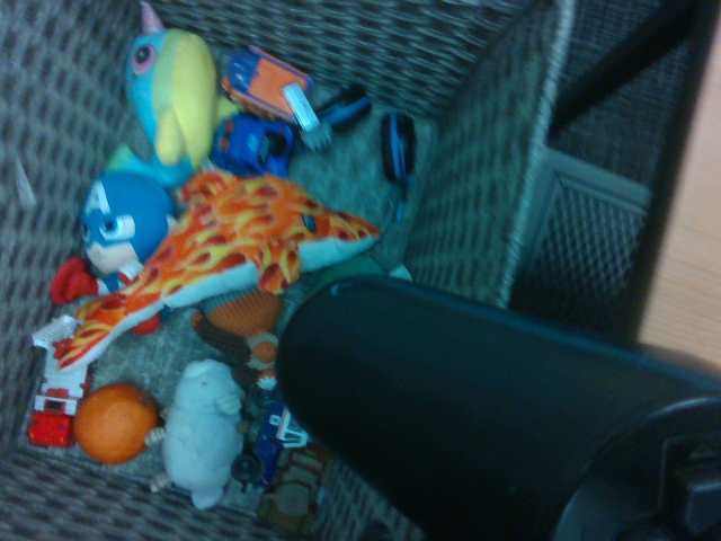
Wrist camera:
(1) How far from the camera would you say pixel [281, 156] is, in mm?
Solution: roughly 728 mm
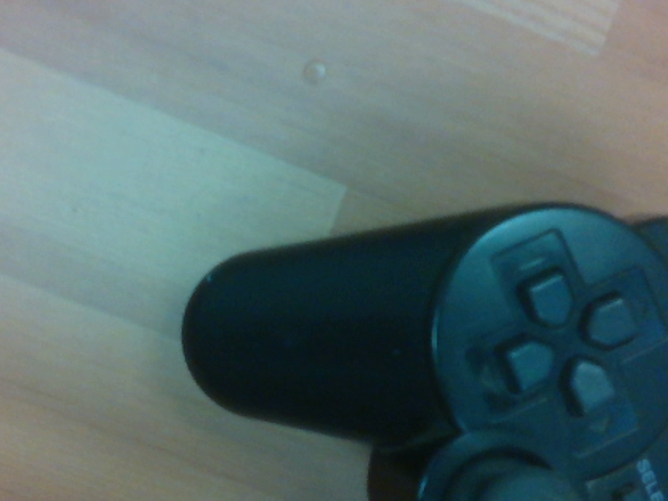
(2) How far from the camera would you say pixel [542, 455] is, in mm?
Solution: roughly 156 mm
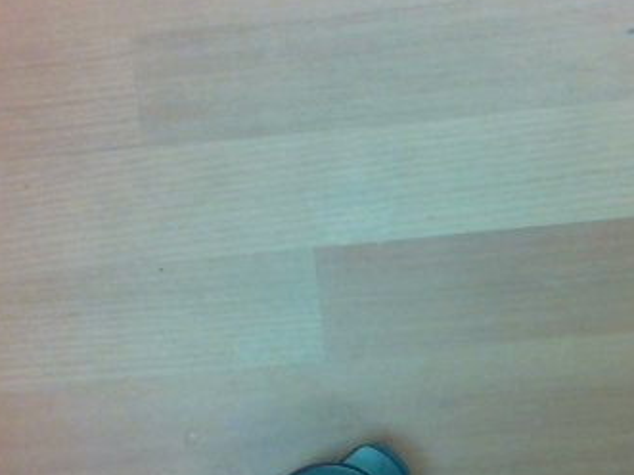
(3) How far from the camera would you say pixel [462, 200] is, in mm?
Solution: roughly 441 mm
